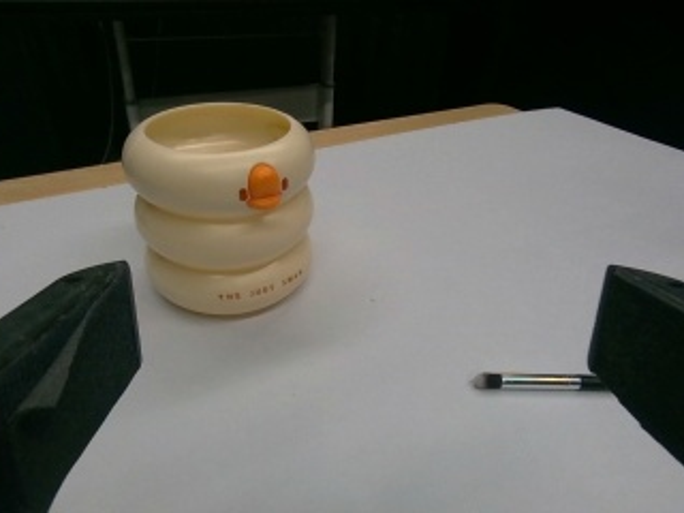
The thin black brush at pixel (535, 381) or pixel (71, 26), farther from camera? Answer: pixel (71, 26)
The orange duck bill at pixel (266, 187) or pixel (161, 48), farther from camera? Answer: pixel (161, 48)
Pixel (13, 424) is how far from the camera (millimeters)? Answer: 54 mm
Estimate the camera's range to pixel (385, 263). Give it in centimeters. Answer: 32.5 cm
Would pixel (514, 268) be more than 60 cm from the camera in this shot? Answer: no
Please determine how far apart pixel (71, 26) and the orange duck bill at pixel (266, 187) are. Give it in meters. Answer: 1.529 m
